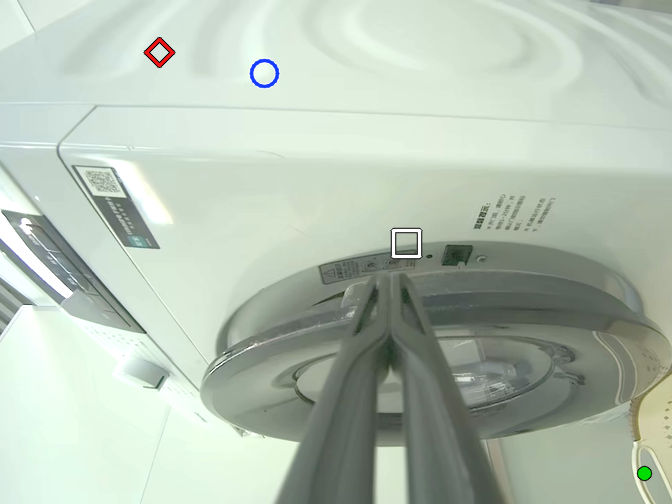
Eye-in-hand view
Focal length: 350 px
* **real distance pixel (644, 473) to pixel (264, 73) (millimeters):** 656
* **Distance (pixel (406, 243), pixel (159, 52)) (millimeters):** 219
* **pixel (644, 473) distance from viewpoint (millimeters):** 407
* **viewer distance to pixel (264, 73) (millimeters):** 241
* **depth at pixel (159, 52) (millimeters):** 251
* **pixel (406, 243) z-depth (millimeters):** 234
